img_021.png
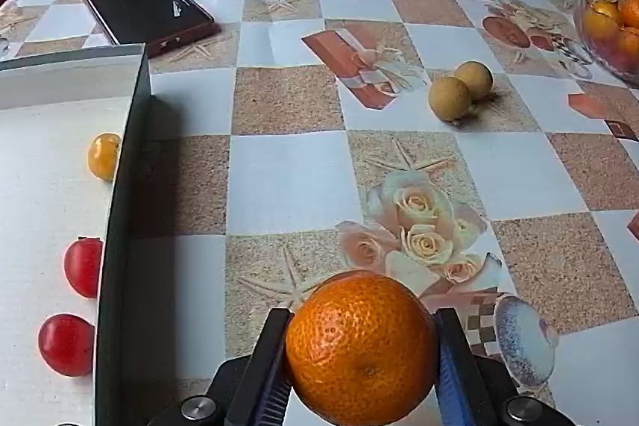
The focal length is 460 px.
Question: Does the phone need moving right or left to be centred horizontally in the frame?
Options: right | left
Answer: right

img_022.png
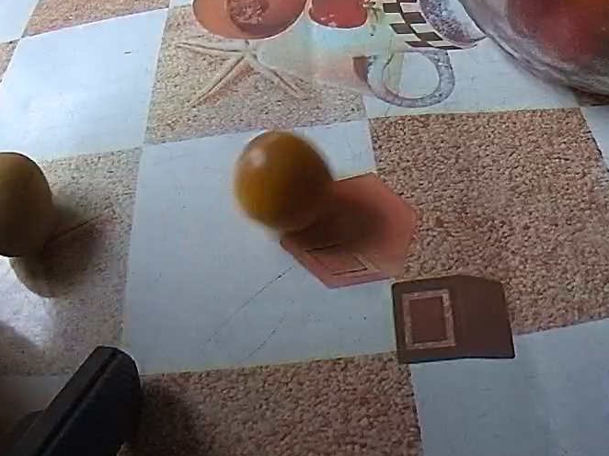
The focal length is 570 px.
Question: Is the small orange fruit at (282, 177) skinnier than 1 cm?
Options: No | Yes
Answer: No

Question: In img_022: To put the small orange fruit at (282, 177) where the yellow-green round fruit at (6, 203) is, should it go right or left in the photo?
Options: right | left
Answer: left

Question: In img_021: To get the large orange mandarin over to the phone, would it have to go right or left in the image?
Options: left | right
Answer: left

